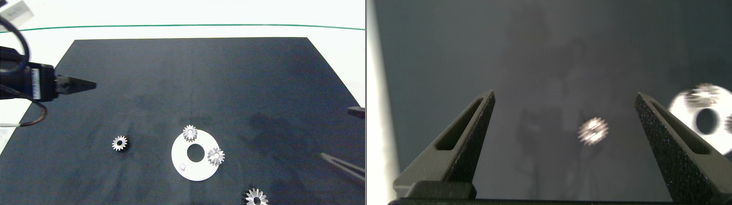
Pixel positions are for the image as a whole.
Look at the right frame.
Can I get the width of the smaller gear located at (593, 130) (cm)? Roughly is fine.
approximately 6 centimeters

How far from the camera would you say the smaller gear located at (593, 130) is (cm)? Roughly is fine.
approximately 35 centimeters

